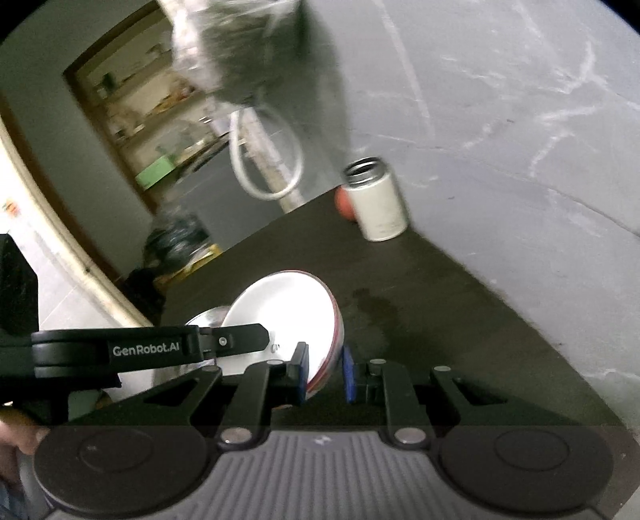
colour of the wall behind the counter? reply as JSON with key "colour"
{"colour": "grey"}
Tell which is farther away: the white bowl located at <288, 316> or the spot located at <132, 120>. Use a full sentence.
Given the white bowl located at <288, 316> and the spot located at <132, 120>, the farther one from the lens is the spot located at <132, 120>.
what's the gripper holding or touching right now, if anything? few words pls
a white bowl, at its rim
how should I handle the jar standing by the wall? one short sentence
Grip it gently around the body and keep it upright.
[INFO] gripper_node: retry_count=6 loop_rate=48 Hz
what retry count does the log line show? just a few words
6 retries
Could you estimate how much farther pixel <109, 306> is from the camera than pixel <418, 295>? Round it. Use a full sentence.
Behind pixel <418, 295>, at a greater camera distance, sits pixel <109, 306>, by 20 in.
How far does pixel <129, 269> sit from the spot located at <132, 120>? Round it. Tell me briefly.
The spot located at <132, 120> and pixel <129, 269> are 42 in apart.
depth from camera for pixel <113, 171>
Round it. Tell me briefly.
Pixel <113, 171> is at a depth of 61 in.
